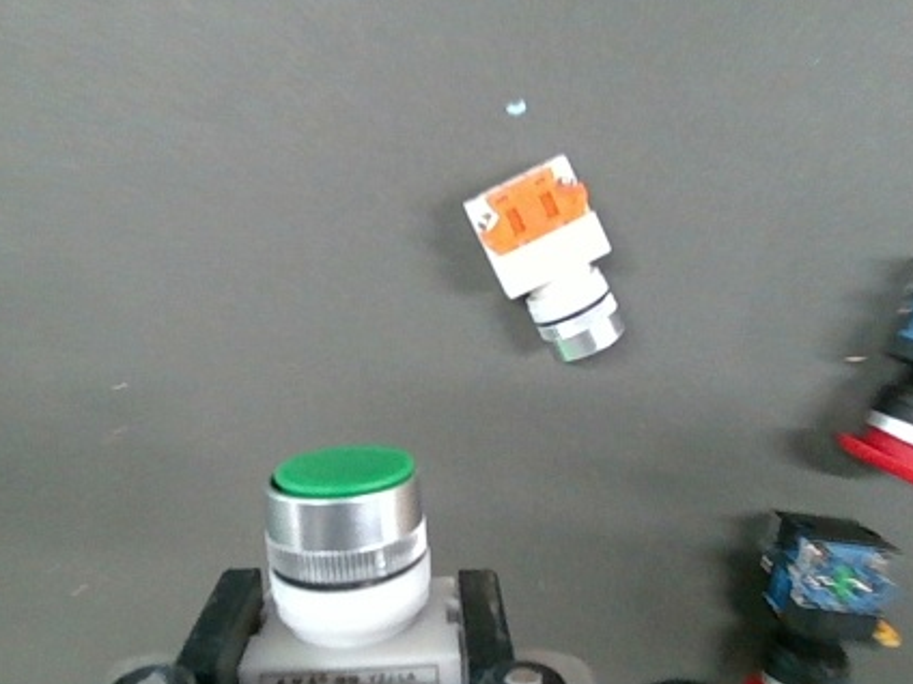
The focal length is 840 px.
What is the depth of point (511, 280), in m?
0.27
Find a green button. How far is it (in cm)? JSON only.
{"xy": [336, 469], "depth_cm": 14.6}
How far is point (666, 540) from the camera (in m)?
0.32
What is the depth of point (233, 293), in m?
0.30
